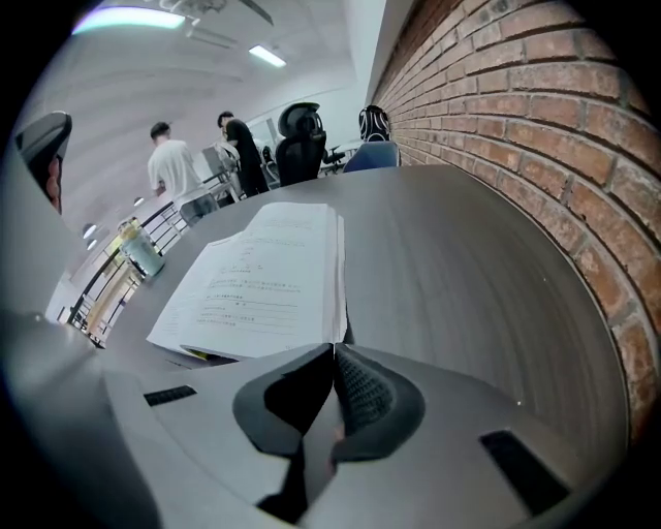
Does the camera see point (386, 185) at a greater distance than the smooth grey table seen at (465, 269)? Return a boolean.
true
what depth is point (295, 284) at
17.5 cm
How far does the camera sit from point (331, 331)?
13.4 cm
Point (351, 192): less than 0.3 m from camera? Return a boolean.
false
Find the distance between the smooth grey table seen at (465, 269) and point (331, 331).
16.7 cm
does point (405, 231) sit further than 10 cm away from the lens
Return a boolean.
true
